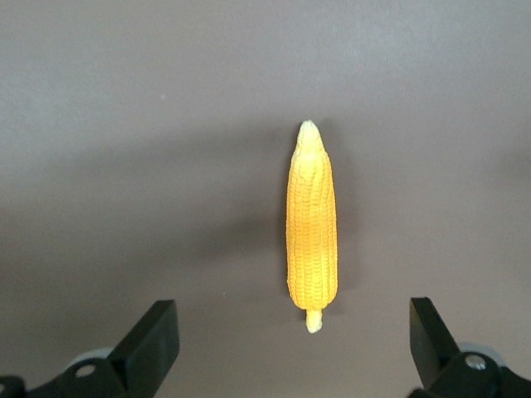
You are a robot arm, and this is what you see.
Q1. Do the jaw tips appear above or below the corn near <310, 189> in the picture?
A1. below

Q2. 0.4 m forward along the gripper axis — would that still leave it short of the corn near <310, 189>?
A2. no

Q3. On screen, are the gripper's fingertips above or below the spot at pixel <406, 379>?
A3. above

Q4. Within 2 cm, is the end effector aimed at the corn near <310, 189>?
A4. yes

